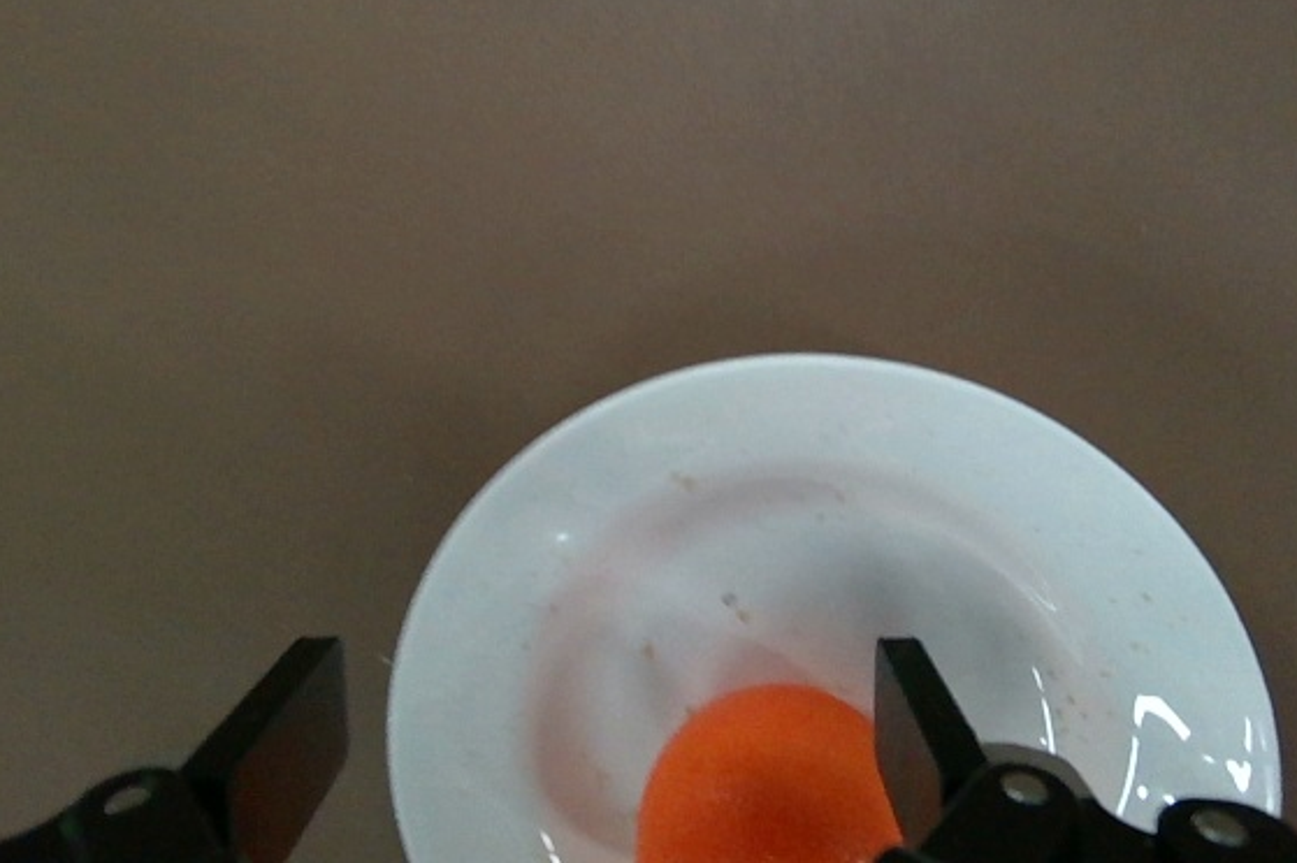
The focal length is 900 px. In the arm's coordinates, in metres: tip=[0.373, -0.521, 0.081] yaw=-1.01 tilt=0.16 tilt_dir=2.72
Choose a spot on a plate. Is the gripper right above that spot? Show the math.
Plate: at (725, 527)
Going straight down, the gripper lands at: (667, 502)
Error right in the picture ~ 0.014 m
Error up in the picture ~ -0.009 m
Picture right, in the arm's axes = (cos(yaw), sin(yaw)) = (cos(-1.01), sin(-1.01)) = (0.532, -0.847)
Picture up, in the arm's axes = (-sin(yaw), cos(yaw)) = (0.847, 0.532)
Move = error right * picture right + error up * picture up = 0.014 * (0.532, -0.847) + (-0.009) * (0.847, 0.532) = (0.000, -0.017) m
Target = tip + move = (0.373, -0.521) + (0.000, -0.017) = (0.373, -0.538) m
Length of the move = sqrt(0.000**2 + (-0.017)**2) = 0.017 m
Lined up (within 0.02 m)? 0.017 < 0.02, so yes
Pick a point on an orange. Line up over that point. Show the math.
Orange: at (766, 780)
Going straight down, the gripper lands at: (667, 502)
Error right in the picture ~ 0.027 m
Error up in the picture ~ -0.055 m
Picture right, in the arm's axes = (cos(yaw), sin(yaw)) = (cos(-1.01), sin(-1.01)) = (0.532, -0.847)
Picture up, in the arm's axes = (-sin(yaw), cos(yaw)) = (0.847, 0.532)
Move = error right * picture right + error up * picture up = 0.027 * (0.532, -0.847) + (-0.055) * (0.847, 0.532) = (-0.032, -0.052) m
Target = tip + move = (0.373, -0.521) + (-0.032, -0.052) = (0.341, -0.573) m
Length of the move = sqrt((-0.032)**2 + (-0.052)**2) = 0.061 m
Lined up to begin with (within 0.02 m)? 0.061 >= 0.02, so no
